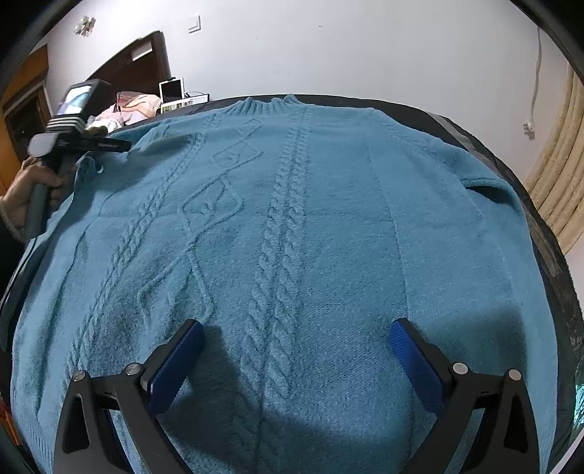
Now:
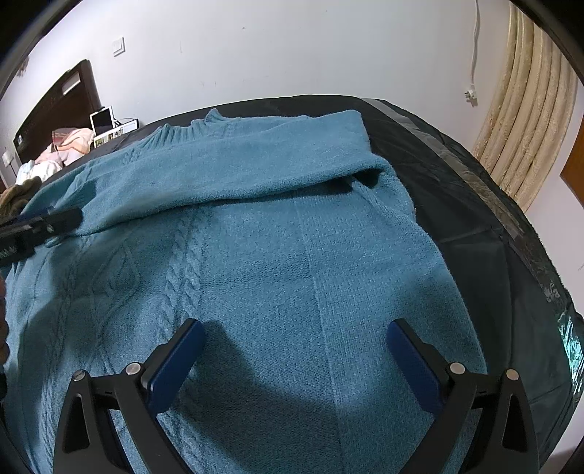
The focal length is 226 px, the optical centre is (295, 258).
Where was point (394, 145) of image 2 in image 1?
hidden
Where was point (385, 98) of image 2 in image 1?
[448, 116]
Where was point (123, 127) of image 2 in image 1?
[193, 99]
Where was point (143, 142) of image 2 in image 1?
[225, 110]
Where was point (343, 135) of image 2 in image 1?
[410, 139]
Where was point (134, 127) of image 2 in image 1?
[204, 100]
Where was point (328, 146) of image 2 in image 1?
[397, 145]
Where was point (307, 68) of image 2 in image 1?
[378, 74]
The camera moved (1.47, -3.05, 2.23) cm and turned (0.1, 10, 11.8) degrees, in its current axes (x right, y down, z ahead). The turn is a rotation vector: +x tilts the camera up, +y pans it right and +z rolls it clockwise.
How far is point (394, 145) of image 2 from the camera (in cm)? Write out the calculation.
Match in image 1: hidden, so can't triangulate
Depth ≈ 24.5 cm
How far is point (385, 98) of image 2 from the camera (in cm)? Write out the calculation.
Match in image 1: (448, 116)
Lens distortion: too large to triangulate
Depth ≈ 65.3 cm
